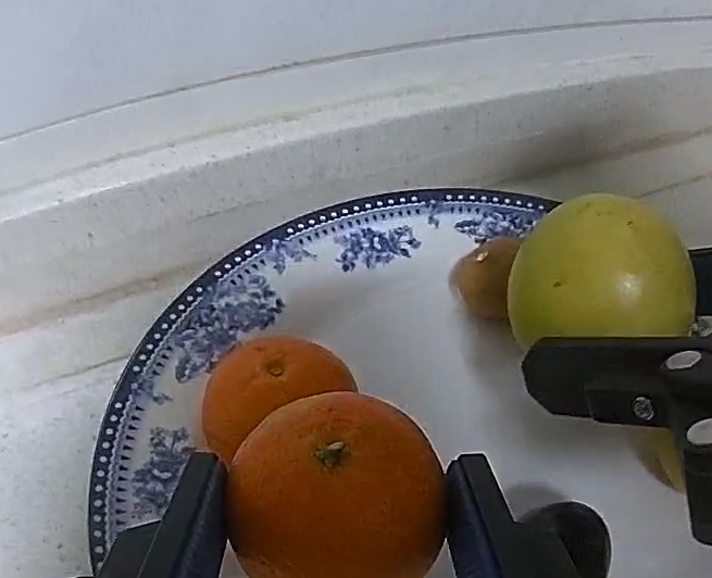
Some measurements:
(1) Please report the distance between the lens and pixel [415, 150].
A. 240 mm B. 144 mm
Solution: A
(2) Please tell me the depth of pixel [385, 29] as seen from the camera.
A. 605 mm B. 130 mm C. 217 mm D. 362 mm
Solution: C
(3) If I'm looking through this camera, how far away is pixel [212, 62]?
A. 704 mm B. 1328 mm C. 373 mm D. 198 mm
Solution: D
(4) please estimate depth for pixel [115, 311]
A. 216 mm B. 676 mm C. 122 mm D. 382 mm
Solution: A
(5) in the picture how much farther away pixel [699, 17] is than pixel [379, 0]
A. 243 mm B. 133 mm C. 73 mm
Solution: C
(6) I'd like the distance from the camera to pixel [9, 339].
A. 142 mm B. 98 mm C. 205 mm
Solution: C
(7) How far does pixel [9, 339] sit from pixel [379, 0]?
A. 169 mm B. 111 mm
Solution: A
